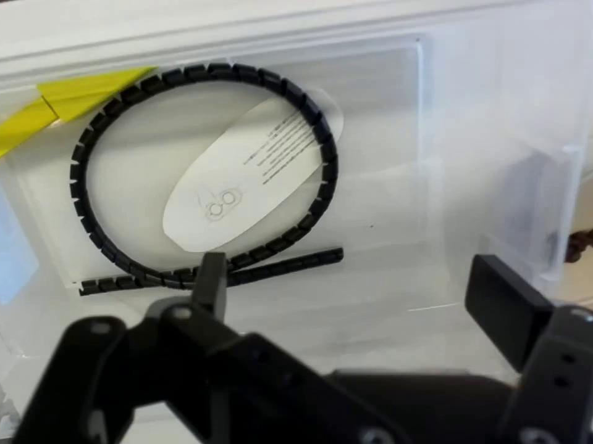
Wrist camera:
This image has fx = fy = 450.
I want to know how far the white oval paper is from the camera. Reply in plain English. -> The camera is 0.306 meters from the white oval paper.
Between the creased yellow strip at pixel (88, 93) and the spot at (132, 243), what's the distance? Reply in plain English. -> Just about 0.118 meters.
